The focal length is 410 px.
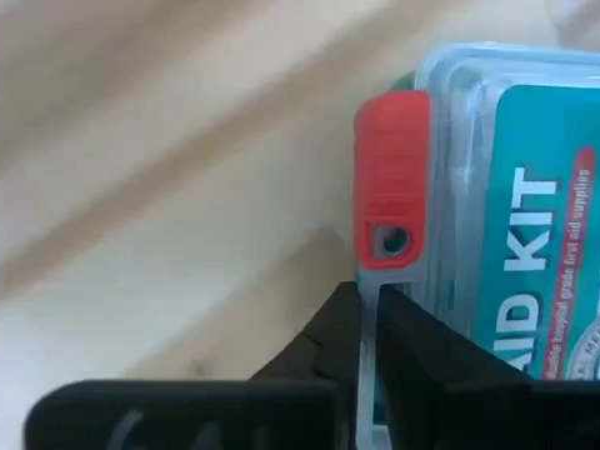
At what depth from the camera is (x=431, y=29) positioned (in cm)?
12.2

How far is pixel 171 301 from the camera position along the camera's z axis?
4.79 inches

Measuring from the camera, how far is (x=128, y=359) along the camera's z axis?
0.122 m

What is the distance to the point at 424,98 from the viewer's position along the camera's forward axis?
85 millimetres

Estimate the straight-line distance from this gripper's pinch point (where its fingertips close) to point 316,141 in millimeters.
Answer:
47

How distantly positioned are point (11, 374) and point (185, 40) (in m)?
0.102

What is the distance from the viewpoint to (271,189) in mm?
121

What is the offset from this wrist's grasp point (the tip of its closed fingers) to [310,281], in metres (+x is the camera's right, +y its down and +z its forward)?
(-0.014, 0.000, 0.024)

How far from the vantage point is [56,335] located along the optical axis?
0.115 m

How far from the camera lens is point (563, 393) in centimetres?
3.3

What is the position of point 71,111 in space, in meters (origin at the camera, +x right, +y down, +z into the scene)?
(-0.056, -0.028, 0.103)

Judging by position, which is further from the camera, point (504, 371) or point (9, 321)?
point (9, 321)

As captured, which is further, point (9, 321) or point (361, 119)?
point (9, 321)

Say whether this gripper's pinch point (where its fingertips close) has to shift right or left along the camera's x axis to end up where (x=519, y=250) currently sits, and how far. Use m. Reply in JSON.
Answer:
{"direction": "right", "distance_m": 0.031}

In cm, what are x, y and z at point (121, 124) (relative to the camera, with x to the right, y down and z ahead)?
(-4.6, -2.6, 10.7)

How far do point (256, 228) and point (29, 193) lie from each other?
5.8 cm

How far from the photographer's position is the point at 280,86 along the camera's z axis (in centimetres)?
11.4

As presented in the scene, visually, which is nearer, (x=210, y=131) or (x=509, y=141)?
(x=509, y=141)

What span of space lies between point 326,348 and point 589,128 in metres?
0.071

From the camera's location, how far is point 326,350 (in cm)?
6.6

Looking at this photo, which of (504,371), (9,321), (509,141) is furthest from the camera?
(9,321)

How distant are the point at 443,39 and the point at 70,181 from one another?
0.377ft

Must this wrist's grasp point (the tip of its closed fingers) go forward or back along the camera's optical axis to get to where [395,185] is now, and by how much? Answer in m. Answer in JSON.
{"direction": "back", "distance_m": 0.020}

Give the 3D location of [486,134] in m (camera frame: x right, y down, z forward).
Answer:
(0.038, -0.019, 0.080)

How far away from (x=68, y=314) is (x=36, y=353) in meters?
0.014

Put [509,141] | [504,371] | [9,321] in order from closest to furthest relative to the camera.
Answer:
[504,371]
[509,141]
[9,321]

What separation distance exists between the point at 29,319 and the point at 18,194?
0.034m
